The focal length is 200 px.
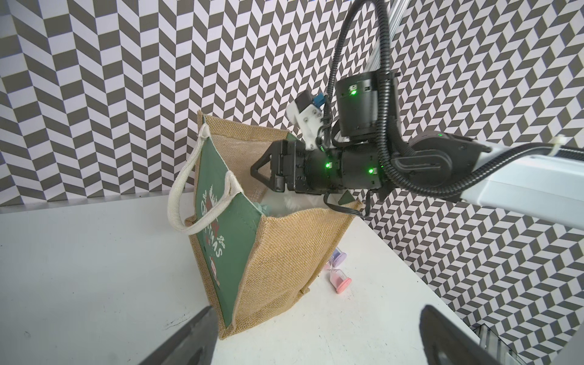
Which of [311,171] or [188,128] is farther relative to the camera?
[188,128]

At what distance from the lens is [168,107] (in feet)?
1.32

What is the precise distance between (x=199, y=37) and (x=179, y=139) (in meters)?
0.19

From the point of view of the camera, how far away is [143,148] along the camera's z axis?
1.364 feet

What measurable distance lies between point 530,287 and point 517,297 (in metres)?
0.04

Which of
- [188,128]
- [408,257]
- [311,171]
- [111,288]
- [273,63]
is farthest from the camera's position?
[408,257]

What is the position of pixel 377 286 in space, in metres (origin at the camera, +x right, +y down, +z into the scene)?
(0.188, 0.228, 0.519)

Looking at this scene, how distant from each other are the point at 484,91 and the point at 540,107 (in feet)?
0.36

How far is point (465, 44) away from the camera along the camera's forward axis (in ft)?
1.72

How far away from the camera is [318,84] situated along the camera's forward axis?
0.62 meters

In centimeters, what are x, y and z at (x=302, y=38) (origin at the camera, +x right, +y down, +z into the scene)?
(-0.2, -34.9, 49.9)

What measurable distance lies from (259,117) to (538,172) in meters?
0.52

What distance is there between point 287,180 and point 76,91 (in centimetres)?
35.8

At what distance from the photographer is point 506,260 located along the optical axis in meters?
0.53

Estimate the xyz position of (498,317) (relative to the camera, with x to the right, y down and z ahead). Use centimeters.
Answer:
(53.3, 32.4, 55.3)

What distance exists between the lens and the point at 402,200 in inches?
27.40

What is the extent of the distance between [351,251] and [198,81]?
0.54 m

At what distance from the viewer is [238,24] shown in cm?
40.0

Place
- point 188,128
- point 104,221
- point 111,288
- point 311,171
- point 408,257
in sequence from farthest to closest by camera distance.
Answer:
point 408,257, point 188,128, point 104,221, point 111,288, point 311,171

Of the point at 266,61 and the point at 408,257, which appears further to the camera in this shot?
the point at 408,257

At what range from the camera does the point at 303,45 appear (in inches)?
20.12

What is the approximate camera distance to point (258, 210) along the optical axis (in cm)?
20.7
